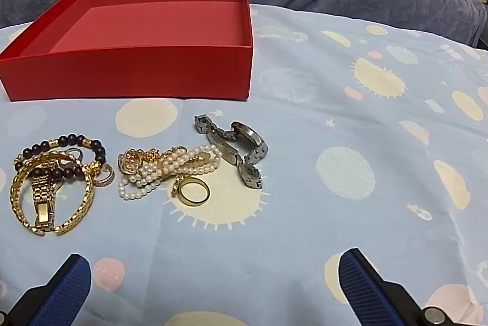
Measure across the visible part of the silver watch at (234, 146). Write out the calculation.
Real size ≈ 2.9 cm
Edges: (222, 157), (253, 130)
Size in the image = sqrt((253 - 222)^2 + (157 - 130)^2) = 41 px
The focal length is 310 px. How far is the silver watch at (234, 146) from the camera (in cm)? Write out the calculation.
Distance = focal length * real size / size in the image = 310 * 2.9 / 41 = 21.9 cm
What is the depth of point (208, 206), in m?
0.186
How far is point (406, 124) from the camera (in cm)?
23.9
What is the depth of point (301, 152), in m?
0.217
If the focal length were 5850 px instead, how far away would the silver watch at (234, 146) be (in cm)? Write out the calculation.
Distance = focal length * real size / size in the image = 5850 * 2.9 / 41 = 413.8 cm
